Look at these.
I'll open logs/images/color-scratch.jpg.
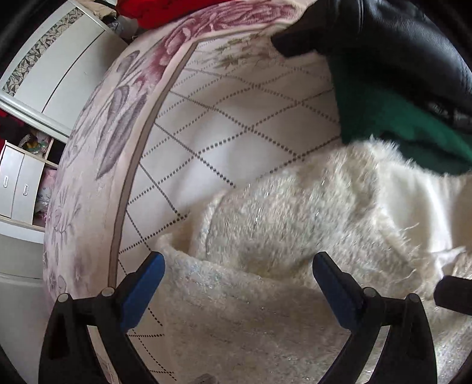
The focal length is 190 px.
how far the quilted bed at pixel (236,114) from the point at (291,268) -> 7.2 inches
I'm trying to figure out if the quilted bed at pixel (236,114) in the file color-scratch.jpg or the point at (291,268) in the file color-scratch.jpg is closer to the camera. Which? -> the point at (291,268) in the file color-scratch.jpg
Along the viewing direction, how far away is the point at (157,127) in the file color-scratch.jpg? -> 10.5 inches
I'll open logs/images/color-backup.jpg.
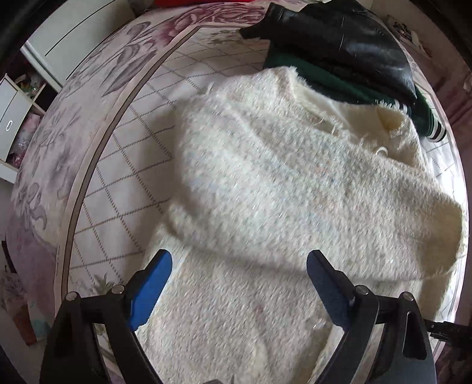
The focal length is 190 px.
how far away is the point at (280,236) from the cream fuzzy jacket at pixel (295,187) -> 2.1 inches
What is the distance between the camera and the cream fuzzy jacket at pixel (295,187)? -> 7.3 inches
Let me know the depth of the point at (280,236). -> 6.7 inches
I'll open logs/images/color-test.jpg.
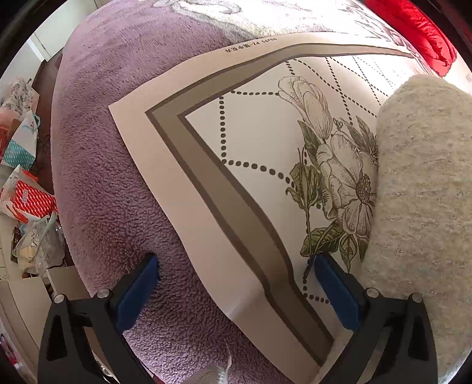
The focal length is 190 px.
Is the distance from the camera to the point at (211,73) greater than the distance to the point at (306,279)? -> yes
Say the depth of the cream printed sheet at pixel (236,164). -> 4.6 inches
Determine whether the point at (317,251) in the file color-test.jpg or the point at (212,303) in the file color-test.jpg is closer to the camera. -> the point at (212,303) in the file color-test.jpg
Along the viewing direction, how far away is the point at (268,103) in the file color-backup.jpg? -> 8.6 inches
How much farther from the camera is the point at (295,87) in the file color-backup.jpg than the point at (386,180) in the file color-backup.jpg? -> 1.9 inches
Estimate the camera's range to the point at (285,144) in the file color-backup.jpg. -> 7.9 inches
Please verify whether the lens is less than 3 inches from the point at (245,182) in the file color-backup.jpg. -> no
